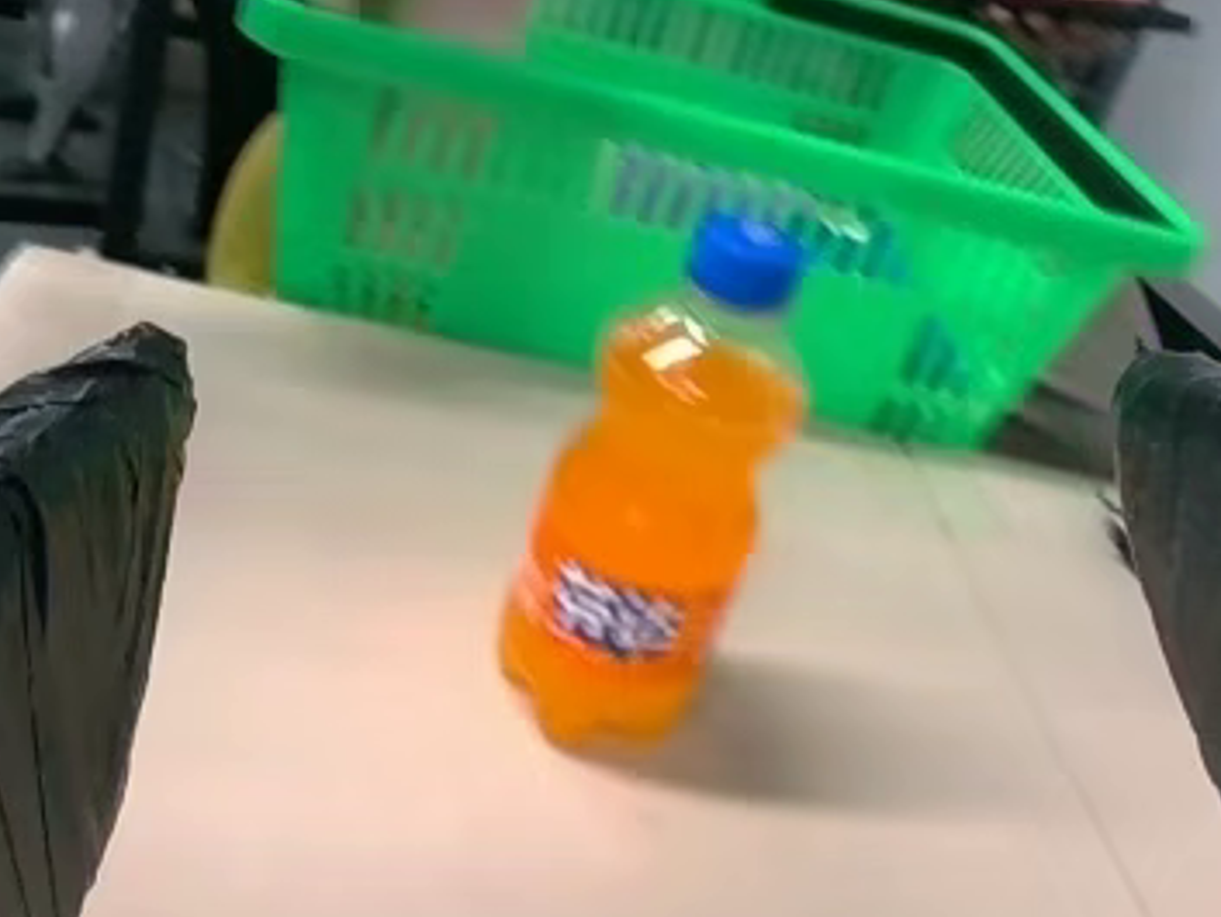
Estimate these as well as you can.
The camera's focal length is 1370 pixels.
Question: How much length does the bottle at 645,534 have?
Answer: The length of the bottle at 645,534 is about 15.9 centimeters.

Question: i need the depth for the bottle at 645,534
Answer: The z-distance from the camera to the bottle at 645,534 is 36.7 centimeters.

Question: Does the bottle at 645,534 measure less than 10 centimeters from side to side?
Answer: yes

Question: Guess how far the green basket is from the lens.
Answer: As far as I can tell, the green basket is 56.2 centimeters from the camera.

